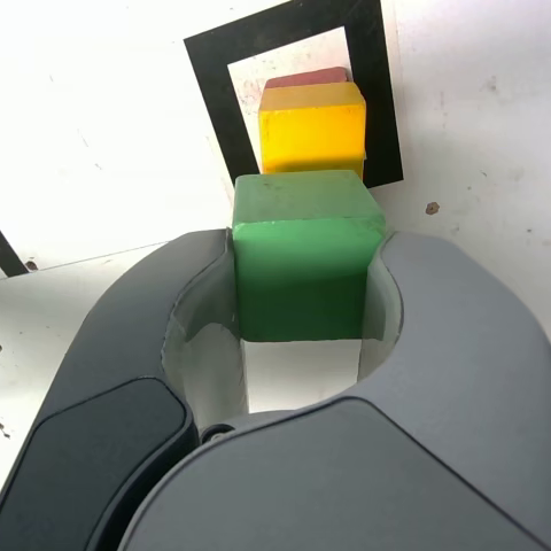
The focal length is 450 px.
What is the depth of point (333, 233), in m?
0.108
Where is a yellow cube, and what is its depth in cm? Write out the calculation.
Location: (311, 131)
Edges: (261, 130), (365, 130)
Span in the image = 365 - 261 = 104 px
Real span: about 3.9 cm
Distance from the camera = focal length * real span / span in the image = 450 * 3.9 / 104 = 16.9 cm
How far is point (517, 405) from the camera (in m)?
0.060
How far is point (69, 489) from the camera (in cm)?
6.0
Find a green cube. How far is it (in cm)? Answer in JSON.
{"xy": [307, 253], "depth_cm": 11.1}
